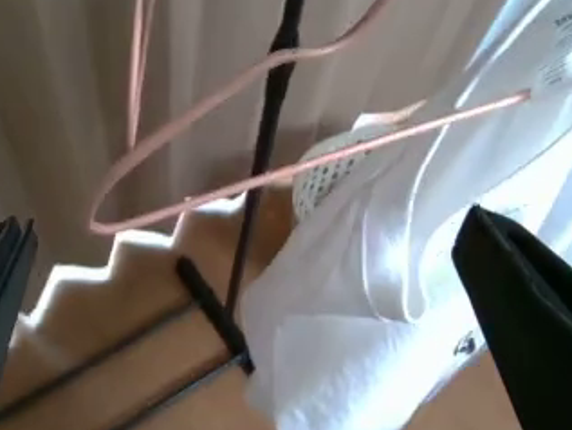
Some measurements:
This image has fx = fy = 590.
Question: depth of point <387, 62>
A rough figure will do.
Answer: By my estimate, point <387, 62> is 128 cm from the camera.

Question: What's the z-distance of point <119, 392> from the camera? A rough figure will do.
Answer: Seen from the camera, point <119, 392> lies at a depth of 119 cm.

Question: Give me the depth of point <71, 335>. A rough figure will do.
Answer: Relative to the camera, point <71, 335> sits at a depth of 124 cm.

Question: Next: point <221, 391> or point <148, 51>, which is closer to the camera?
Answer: Between point <148, 51> and point <221, 391>, the nearer to the camera turns out to be point <148, 51>.

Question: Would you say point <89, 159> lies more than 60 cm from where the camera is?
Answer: Yes.

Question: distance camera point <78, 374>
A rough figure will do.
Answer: The scene depth at point <78, 374> is 119 cm.

